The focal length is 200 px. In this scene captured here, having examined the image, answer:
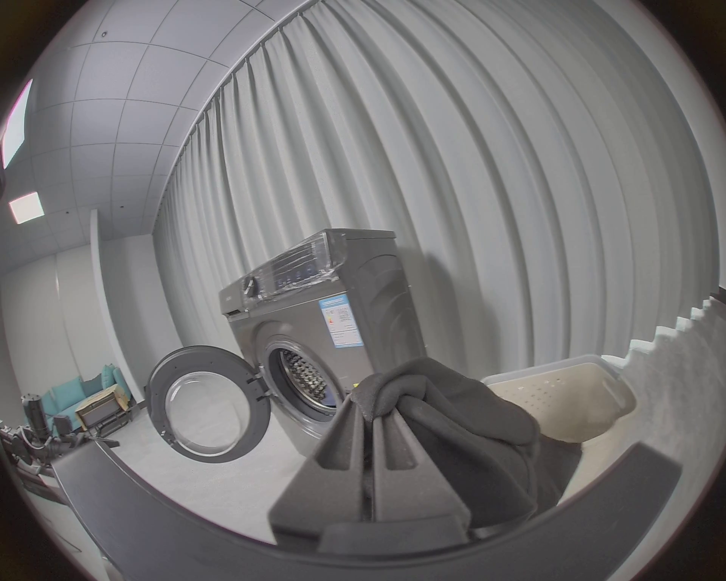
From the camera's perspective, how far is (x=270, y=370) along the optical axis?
627 millimetres

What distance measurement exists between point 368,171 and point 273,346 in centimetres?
79.3

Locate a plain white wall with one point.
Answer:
(129, 303)

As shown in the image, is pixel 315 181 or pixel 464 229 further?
pixel 315 181

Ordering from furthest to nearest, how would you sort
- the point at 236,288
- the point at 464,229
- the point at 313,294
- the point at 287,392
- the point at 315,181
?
1. the point at 315,181
2. the point at 464,229
3. the point at 287,392
4. the point at 236,288
5. the point at 313,294

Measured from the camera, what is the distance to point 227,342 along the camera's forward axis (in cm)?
175.6

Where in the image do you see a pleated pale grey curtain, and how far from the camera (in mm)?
(492, 189), 613 mm

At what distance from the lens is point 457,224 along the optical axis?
754mm

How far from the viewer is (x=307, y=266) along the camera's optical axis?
0.396 m

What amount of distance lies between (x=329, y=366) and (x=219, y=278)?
163.5 cm

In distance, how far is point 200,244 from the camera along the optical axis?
160.3 centimetres

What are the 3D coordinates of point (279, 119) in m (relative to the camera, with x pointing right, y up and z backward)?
(-0.518, 1.050, -0.914)

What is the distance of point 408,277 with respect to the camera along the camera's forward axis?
2.777ft

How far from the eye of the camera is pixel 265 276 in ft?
1.571

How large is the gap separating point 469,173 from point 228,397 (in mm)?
1241

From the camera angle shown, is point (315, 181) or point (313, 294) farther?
point (315, 181)

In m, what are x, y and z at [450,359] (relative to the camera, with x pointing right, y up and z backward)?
(0.427, -0.337, -0.881)

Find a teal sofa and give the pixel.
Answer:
(72, 390)

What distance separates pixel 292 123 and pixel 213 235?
1.146m

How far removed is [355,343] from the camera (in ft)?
1.295
